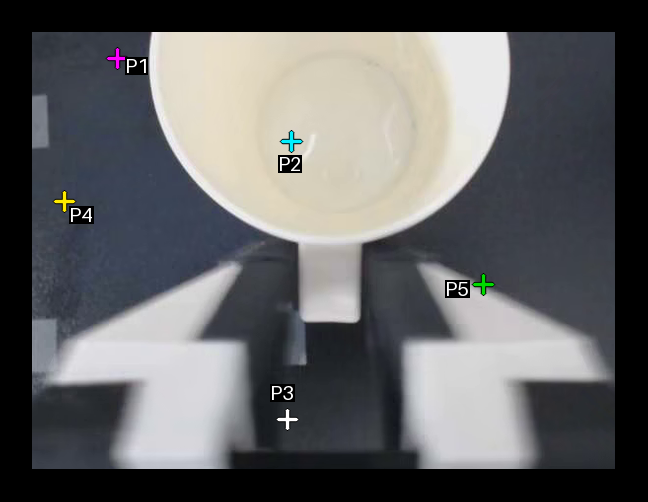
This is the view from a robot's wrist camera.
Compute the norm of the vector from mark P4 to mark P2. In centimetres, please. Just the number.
8.5

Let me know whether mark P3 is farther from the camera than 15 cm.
yes

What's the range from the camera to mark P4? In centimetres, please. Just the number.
22.7

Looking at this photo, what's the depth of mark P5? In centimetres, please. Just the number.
22.3

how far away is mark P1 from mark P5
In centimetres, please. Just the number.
15.5

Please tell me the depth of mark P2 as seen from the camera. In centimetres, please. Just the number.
22.3

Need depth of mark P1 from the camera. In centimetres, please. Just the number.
22.8

